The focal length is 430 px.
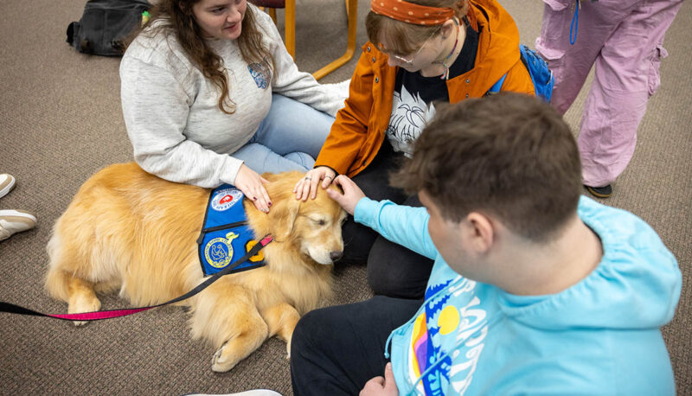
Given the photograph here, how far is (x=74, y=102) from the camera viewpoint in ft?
8.99

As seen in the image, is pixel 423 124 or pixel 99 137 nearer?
pixel 423 124

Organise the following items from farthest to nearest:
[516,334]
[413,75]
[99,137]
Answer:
1. [99,137]
2. [413,75]
3. [516,334]

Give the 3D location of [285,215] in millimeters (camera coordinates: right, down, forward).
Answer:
(-217, 63, 1523)

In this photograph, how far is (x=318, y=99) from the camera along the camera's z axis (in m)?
2.14

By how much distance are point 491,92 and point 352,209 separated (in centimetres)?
60

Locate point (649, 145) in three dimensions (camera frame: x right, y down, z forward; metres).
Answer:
(1.73, -0.30, 2.44)

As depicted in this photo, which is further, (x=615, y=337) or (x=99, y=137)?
(x=99, y=137)

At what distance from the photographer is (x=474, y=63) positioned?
136 cm

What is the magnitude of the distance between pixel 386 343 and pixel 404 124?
0.80m

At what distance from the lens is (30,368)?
157 cm

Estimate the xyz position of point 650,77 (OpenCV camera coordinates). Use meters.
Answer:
(1.41, -0.56, 1.97)

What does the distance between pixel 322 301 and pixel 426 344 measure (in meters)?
0.87

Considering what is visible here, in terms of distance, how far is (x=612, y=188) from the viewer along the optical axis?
221 centimetres

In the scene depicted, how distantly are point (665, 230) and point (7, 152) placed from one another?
344cm

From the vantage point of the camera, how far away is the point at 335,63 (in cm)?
302

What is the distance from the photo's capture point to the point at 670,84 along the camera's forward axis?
9.27 feet

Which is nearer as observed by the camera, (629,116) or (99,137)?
(629,116)

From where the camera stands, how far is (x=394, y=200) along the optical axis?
1751 millimetres

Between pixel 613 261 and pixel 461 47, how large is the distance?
88 cm

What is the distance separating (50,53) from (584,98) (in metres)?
3.70

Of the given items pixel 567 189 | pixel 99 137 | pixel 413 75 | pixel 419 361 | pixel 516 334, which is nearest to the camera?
pixel 567 189

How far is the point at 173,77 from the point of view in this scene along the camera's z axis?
1528 mm
